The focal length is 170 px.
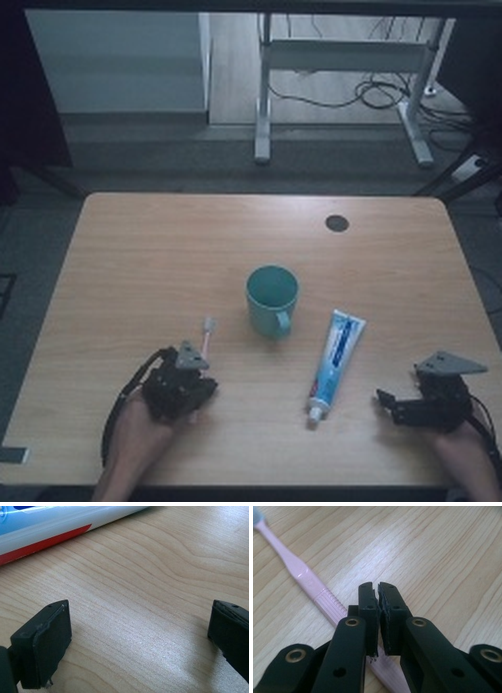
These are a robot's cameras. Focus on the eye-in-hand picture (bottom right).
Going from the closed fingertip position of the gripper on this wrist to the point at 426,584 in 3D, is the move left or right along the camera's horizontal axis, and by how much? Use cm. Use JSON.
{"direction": "right", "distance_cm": 3.5}

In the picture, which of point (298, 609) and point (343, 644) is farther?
point (298, 609)

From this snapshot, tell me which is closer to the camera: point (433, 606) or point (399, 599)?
point (399, 599)

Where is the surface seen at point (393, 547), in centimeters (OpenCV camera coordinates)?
(1.2, -4.1, 13.4)

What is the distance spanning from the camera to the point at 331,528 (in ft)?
0.429

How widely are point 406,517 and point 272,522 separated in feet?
0.356

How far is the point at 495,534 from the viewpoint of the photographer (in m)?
0.154

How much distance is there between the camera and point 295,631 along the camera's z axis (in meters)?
0.103

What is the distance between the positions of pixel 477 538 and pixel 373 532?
0.089 metres

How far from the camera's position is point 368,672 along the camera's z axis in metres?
0.091

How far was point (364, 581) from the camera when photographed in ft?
0.396

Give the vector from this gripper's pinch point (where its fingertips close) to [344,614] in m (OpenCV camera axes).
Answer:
(-0.023, 0.008, -0.002)

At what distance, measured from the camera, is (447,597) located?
126mm

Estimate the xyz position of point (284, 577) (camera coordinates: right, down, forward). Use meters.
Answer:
(-0.065, -0.015, 0.112)

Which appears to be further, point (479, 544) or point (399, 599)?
point (479, 544)

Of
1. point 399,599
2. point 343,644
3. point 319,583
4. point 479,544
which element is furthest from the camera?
point 479,544

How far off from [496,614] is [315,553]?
139 mm

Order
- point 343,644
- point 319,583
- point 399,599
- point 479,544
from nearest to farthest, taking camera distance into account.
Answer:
point 343,644, point 399,599, point 319,583, point 479,544

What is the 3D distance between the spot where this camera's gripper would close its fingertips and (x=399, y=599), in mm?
26

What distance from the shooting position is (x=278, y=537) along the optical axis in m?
0.121

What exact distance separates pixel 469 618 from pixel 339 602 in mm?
92

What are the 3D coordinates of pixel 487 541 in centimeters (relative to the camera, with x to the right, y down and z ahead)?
(9.3, -4.9, 15.0)

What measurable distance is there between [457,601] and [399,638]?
6.8 centimetres

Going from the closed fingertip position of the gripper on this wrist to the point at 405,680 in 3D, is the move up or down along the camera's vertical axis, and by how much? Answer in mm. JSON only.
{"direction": "down", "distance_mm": 41}

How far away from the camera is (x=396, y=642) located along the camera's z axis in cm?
8.2

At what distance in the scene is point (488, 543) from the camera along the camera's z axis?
0.149m

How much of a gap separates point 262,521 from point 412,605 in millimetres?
130
